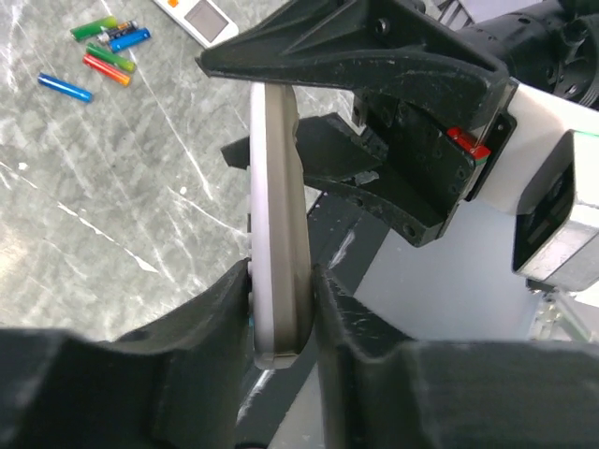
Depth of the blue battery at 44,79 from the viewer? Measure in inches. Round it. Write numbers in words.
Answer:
thirteen inches
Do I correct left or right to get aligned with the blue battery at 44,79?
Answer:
left
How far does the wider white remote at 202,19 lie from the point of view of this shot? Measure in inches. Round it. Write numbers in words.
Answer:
sixteen inches
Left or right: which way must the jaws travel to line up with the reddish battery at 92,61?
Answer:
left
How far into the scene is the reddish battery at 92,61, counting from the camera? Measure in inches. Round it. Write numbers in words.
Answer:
fourteen inches
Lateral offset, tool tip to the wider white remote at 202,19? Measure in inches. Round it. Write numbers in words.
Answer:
left four inches
